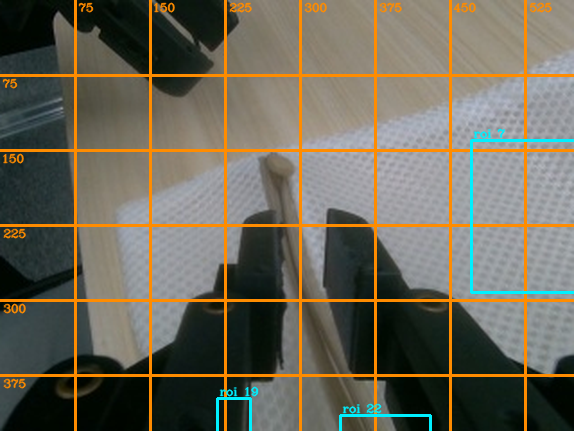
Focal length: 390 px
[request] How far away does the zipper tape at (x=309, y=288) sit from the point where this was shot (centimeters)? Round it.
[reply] 15
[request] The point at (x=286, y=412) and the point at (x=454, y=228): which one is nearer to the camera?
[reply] point at (x=286, y=412)
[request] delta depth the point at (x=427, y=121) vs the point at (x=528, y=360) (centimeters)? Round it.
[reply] 6
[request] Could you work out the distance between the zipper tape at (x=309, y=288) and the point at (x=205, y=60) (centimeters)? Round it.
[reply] 10
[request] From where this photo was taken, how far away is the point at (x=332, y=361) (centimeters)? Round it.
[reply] 14
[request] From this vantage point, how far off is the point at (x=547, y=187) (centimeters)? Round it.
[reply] 17
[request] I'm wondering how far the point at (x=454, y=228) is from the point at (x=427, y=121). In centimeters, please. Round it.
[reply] 6
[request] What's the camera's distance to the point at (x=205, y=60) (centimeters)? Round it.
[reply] 15
